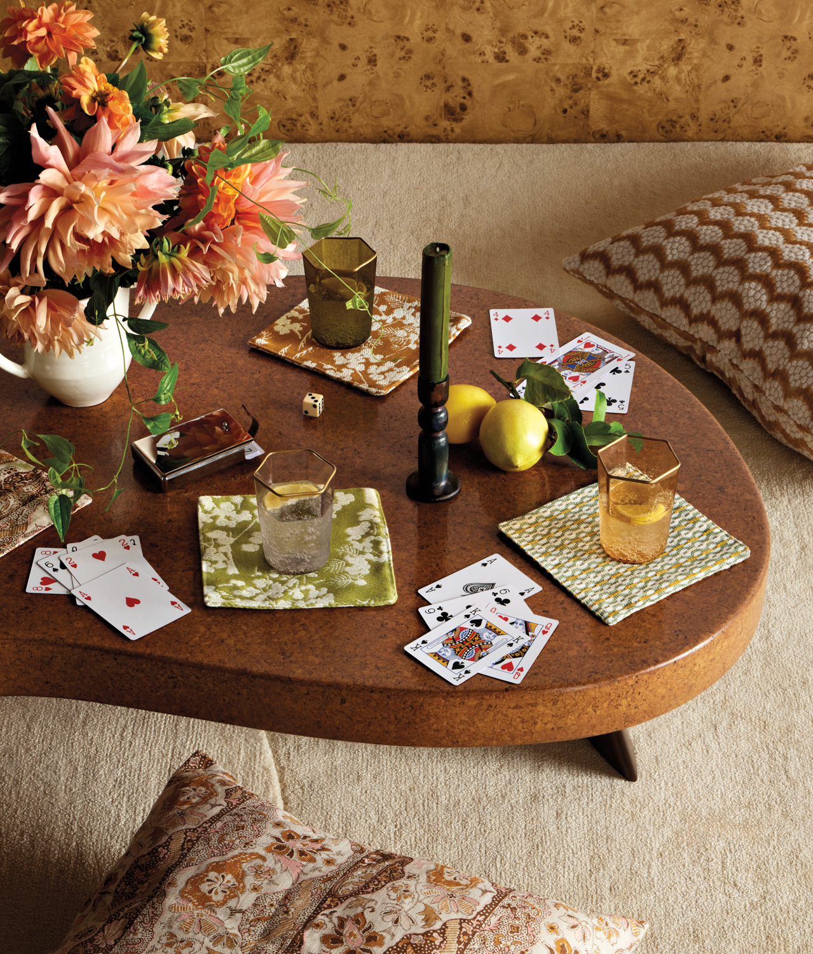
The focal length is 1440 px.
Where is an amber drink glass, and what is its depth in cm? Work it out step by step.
Pixel: (635, 498)
Opposite edges: (631, 562), (641, 438)
Apparent span = √((641 − 631)² + (562 − 438)²) = 124 px
Actual span ≈ 10.4 cm
Distance from the camera = focal length × actual span / apparent span = 1440 × 10.4 / 124 = 120.8 cm
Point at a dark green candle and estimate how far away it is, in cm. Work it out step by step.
Pixel: (435, 311)
Opposite edges: (433, 383), (437, 242)
Apparent span = √((437 − 433)² + (383 − 242)²) = 141 px
Actual span ≈ 11.2 cm
Distance from the camera = focal length × actual span / apparent span = 1440 × 11.2 / 141 = 114.4 cm
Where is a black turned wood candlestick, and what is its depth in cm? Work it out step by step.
Pixel: (433, 446)
Opposite edges: (431, 381), (433, 502)
Apparent span = √((433 − 431)² + (502 − 381)²) = 121 px
Actual span ≈ 10.6 cm
Distance from the camera = focal length × actual span / apparent span = 1440 × 10.6 / 121 = 126.1 cm
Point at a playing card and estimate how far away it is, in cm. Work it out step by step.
Pixel: (462, 647)
Opposite edges: (409, 654), (521, 635)
Apparent span = √((521 − 409)² + (654 − 635)²) = 114 px
Actual span ≈ 9.2 cm
Distance from the camera = focal length × actual span / apparent span = 1440 × 9.2 / 114 = 116.2 cm
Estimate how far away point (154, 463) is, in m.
1.301
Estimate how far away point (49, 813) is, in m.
1.373
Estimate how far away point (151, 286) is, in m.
1.189
